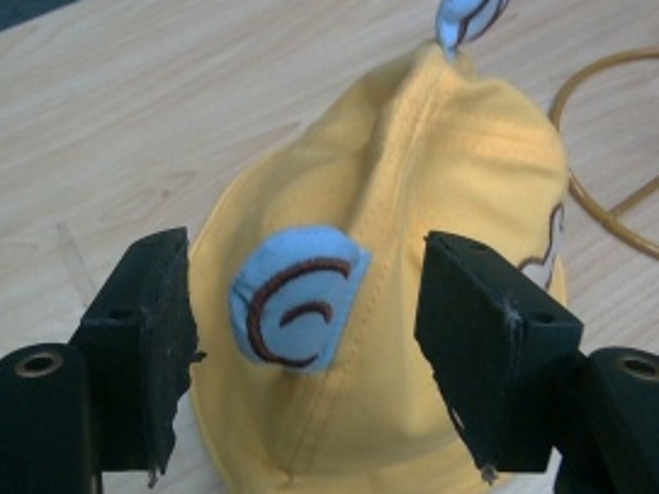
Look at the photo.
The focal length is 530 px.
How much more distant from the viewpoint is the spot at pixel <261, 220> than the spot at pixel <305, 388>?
40 mm.
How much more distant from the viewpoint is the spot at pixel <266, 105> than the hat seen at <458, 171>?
154 mm.
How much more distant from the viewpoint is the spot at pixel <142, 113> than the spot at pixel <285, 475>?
138 mm.
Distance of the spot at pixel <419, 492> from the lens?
217 mm.
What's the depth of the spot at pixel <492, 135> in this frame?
192 mm.
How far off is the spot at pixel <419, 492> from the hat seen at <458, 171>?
129 mm.
